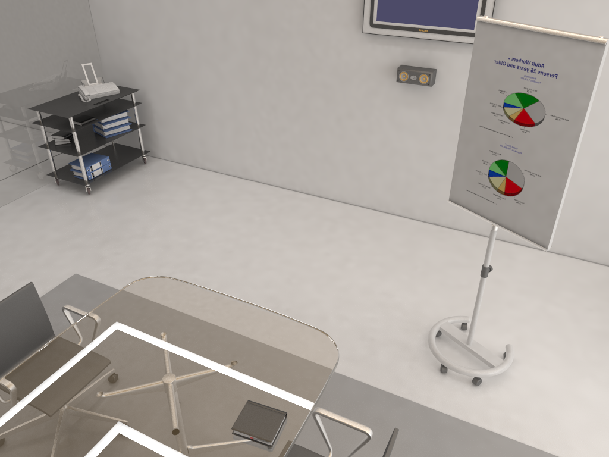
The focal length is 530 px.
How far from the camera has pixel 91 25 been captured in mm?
5722

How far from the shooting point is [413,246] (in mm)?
4650

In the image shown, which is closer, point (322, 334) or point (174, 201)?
point (322, 334)

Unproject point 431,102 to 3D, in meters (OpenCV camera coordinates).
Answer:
(1.07, -1.06, 4.43)

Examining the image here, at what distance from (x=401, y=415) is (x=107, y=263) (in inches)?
107

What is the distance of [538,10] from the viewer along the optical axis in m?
3.75

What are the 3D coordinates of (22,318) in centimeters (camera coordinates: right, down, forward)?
(-154, 49, 288)

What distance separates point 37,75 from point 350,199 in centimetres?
338

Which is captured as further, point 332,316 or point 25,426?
point 332,316

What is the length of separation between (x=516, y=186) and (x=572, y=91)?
0.57 m

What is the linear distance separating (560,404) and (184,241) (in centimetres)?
318

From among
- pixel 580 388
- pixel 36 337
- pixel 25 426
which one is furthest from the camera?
pixel 580 388

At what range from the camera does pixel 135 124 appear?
5956 millimetres

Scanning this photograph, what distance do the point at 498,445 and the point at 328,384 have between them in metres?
1.03

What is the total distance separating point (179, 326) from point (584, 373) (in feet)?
8.44

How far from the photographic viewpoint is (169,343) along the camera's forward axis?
262cm

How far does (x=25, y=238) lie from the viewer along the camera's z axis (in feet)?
15.7

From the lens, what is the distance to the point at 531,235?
280 cm

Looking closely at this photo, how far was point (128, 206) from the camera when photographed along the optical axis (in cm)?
528

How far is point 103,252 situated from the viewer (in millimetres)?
4587

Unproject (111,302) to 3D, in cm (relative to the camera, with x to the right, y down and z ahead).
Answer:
(-106, 41, 289)

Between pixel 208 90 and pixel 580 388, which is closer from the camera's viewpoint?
pixel 580 388

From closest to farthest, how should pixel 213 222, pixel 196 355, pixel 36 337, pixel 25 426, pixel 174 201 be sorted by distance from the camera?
pixel 25 426, pixel 196 355, pixel 36 337, pixel 213 222, pixel 174 201
